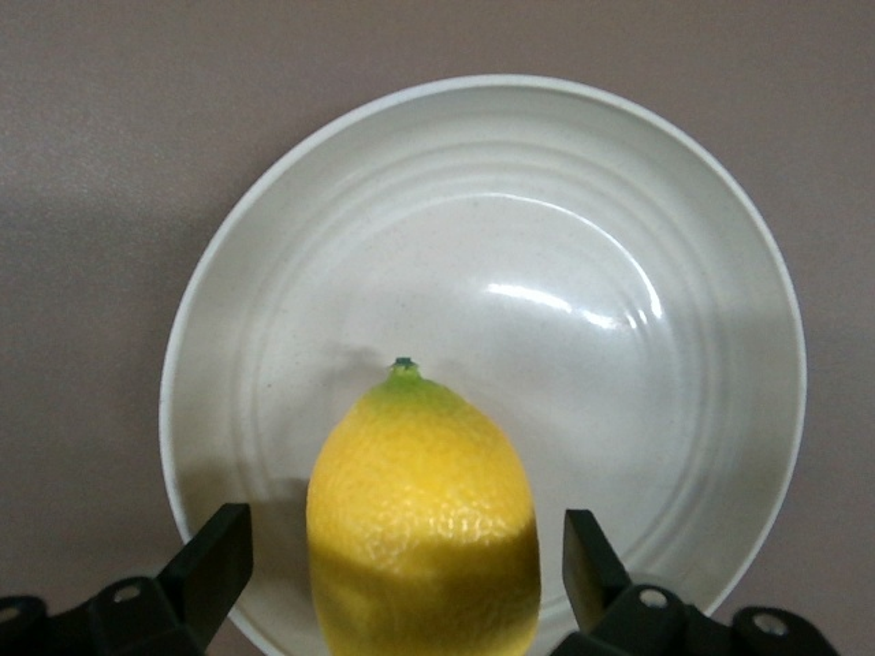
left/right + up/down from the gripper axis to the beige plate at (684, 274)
9.0 centimeters right, then 8.1 centimeters up
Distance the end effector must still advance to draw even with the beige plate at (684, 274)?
about 1.7 centimeters
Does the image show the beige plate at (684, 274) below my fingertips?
no
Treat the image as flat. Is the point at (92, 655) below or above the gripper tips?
below
